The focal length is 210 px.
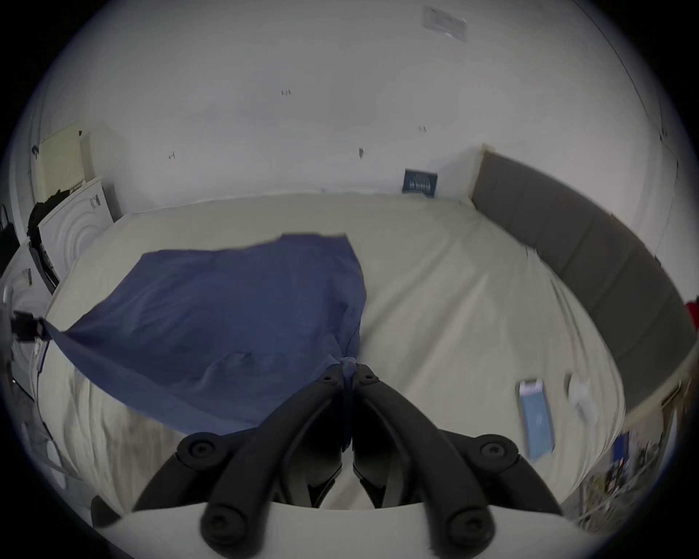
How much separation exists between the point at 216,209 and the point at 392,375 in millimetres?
815

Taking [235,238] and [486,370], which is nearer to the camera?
[486,370]

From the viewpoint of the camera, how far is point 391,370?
0.273m

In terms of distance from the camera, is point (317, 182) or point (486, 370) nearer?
point (486, 370)

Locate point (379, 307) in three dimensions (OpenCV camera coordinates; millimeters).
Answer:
(53, 49, 359)

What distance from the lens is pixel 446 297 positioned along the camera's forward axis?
380mm

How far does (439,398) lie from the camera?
0.796ft

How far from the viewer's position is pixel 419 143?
79.8 centimetres

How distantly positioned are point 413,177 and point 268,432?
3.537 ft

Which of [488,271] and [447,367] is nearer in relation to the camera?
[447,367]

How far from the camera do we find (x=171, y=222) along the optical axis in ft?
1.970

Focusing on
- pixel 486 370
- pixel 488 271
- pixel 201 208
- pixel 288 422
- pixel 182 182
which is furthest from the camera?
pixel 182 182

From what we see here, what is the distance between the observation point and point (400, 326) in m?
0.330

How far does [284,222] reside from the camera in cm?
58.4

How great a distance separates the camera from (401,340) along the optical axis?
1.022ft

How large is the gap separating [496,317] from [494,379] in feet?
0.454

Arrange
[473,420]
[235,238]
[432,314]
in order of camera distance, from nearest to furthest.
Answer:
[473,420] → [432,314] → [235,238]

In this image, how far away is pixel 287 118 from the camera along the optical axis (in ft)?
2.258

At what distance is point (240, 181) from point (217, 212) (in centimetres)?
29.4

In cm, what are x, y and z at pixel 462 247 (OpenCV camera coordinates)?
(31.9, -9.1, 52.5)

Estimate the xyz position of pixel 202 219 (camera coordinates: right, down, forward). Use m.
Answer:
(-0.533, -0.219, 0.607)

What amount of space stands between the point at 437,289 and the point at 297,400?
38.1cm

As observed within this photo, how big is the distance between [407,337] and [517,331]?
0.818 feet
